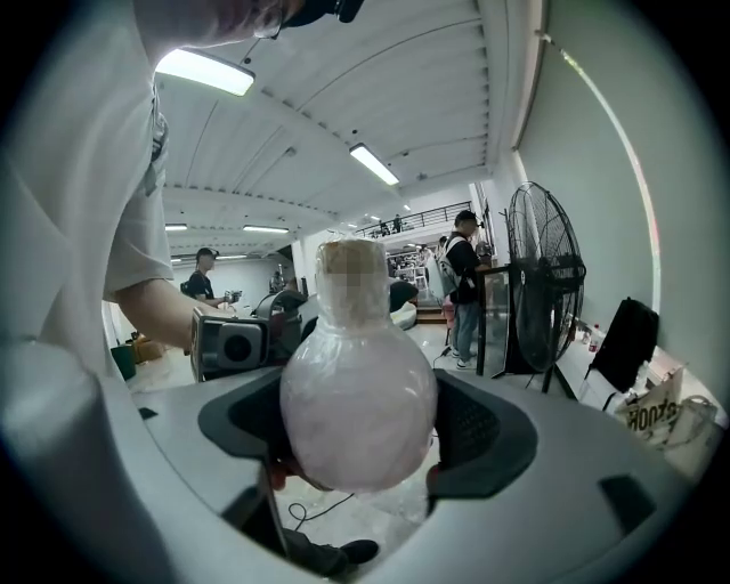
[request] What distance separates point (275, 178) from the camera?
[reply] 8.1 feet
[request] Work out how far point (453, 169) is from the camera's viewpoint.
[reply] 9.8 feet
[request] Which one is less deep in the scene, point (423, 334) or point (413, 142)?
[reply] Point (413, 142)
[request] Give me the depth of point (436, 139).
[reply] 6.7 feet
